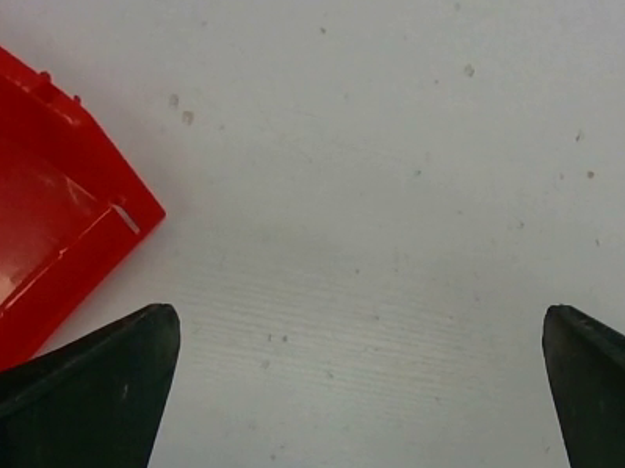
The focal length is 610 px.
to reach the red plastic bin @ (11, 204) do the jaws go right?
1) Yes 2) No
2)

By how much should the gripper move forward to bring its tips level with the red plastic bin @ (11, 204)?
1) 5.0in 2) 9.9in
1)

